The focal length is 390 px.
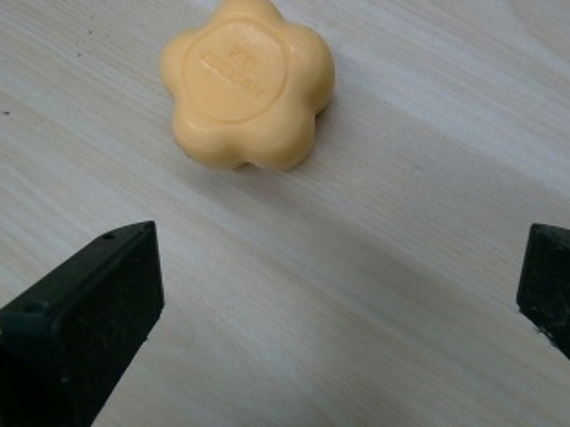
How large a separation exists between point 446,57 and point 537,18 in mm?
39

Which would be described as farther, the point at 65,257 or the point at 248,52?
the point at 65,257

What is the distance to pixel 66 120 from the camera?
0.187m

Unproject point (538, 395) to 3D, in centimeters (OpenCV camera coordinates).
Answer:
(9.5, 6.8, 13.8)

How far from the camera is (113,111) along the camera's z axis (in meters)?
0.183

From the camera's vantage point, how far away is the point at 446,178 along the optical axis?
5.98 inches

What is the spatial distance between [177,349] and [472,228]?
0.132 meters

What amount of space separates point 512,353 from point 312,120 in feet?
0.378

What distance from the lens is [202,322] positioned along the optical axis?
0.166 metres

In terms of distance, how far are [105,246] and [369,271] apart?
10.3 cm

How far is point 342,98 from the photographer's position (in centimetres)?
16.3

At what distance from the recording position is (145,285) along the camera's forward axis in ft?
0.280

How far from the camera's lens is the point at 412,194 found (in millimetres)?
154

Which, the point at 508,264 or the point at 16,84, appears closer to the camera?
the point at 508,264

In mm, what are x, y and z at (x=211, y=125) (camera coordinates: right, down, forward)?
(-25, -30, 135)

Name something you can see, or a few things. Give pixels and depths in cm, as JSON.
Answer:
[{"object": "orange flower-shaped soap", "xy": [248, 86], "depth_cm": 13.3}]

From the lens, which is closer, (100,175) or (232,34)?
(232,34)

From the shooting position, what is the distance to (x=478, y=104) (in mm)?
152
